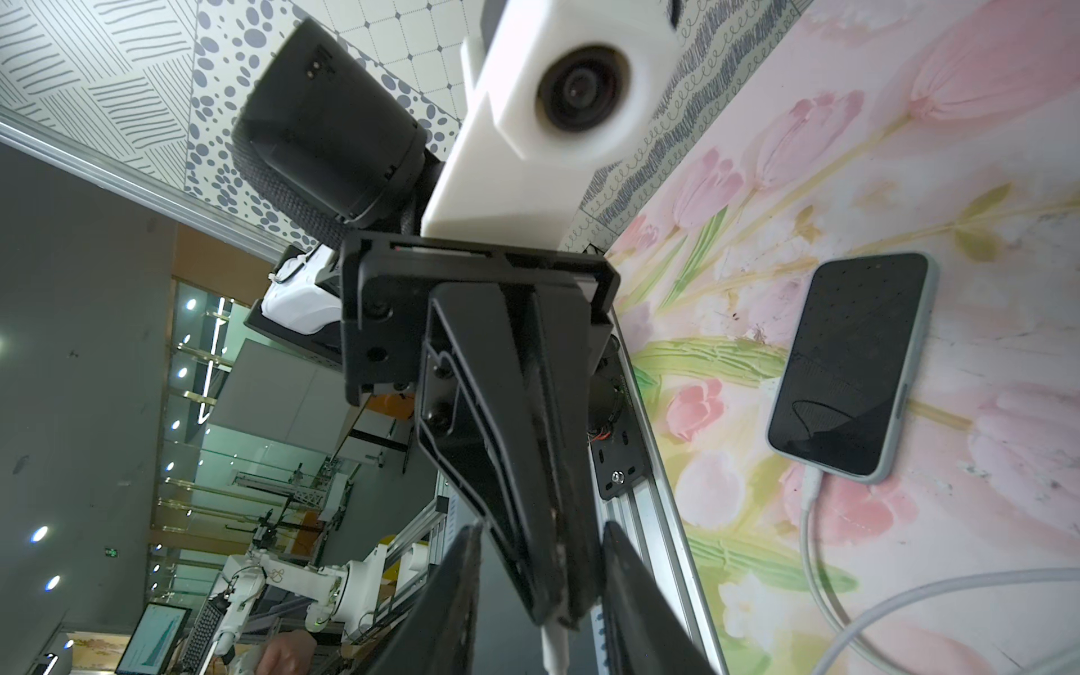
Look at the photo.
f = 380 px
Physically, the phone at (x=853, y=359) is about 5.8 in in length.
